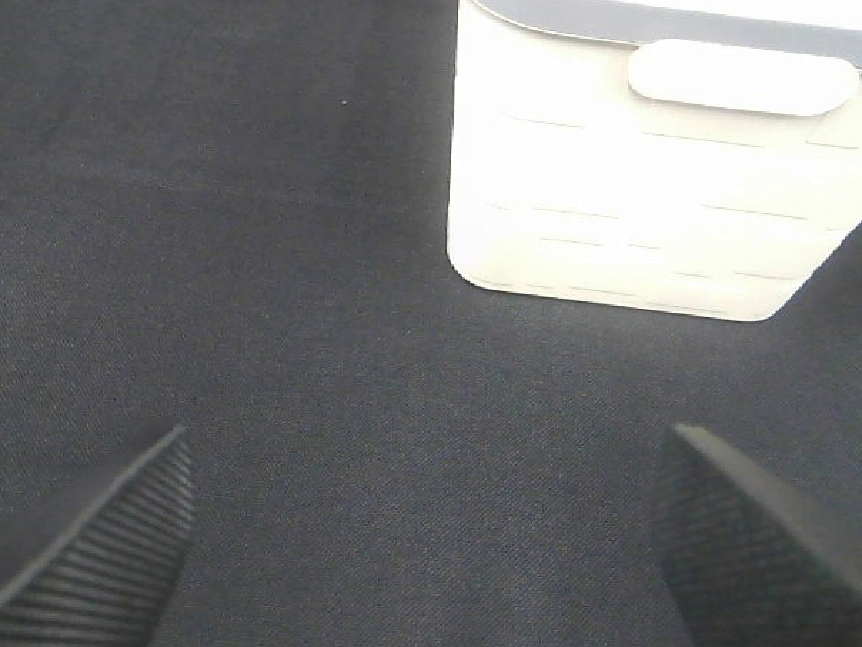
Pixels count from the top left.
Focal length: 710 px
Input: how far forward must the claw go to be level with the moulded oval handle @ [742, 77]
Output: 20.0 centimetres
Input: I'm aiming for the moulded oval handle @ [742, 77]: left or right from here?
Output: Right
